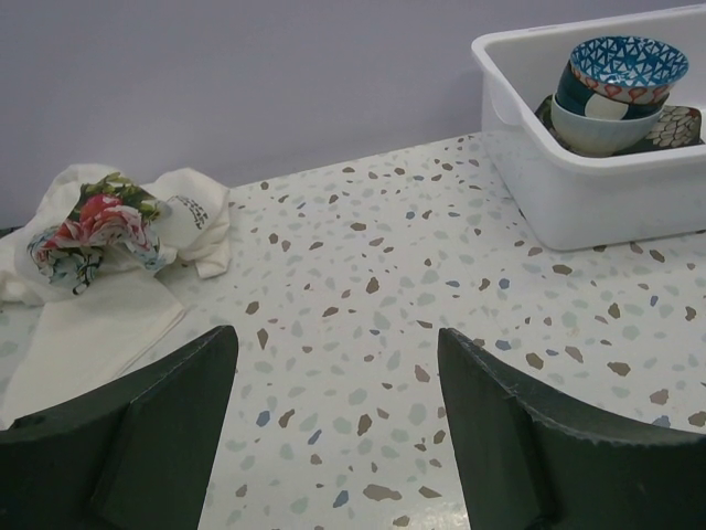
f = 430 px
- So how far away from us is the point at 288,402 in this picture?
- 41.3 cm
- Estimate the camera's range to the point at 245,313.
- 48.9 cm
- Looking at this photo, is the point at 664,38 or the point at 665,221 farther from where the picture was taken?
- the point at 664,38
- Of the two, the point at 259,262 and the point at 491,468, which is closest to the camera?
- the point at 491,468
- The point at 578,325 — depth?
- 44.2 cm
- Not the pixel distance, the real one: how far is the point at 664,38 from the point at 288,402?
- 69.8 cm
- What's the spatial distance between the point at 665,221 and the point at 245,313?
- 48.3 cm
